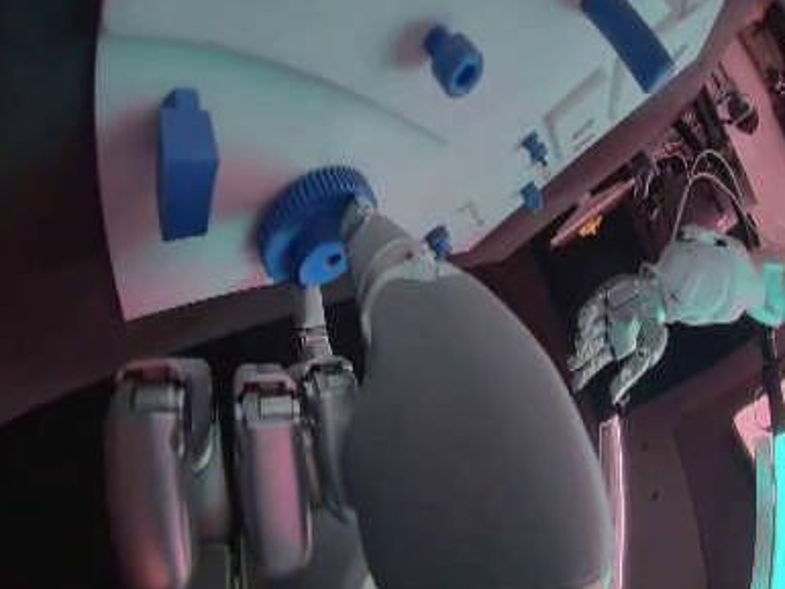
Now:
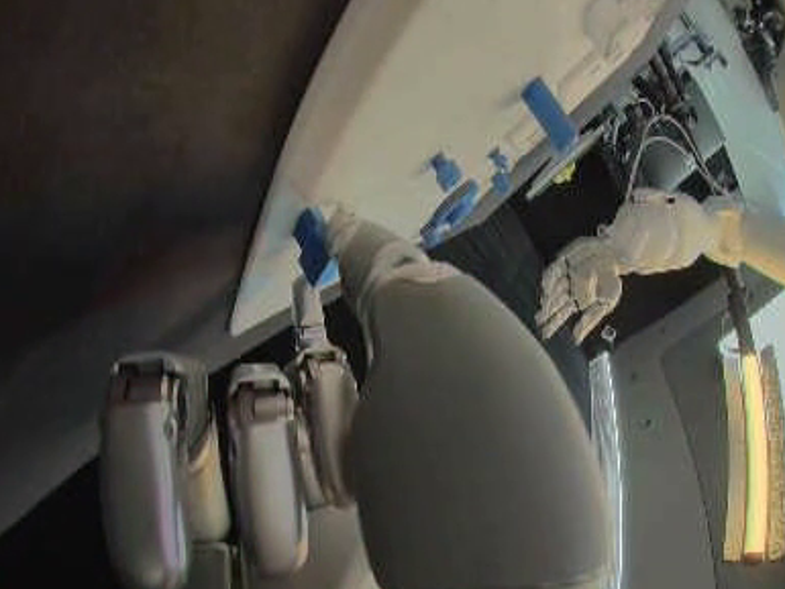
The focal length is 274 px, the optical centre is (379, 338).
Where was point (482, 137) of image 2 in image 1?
[527, 75]
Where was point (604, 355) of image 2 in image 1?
[615, 419]
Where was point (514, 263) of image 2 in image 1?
[532, 313]
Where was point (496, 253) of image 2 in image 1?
[515, 299]
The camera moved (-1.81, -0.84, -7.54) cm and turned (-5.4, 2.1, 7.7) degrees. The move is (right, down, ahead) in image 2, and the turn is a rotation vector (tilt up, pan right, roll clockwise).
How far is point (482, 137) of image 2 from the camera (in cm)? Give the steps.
In image 1: (527, 75)
Lens distortion: too large to triangulate
Estimated depth ≈ 16.9 cm
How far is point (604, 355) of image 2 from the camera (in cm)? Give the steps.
In image 1: (615, 419)
Lens distortion: too large to triangulate
Estimated depth ≈ 223.1 cm
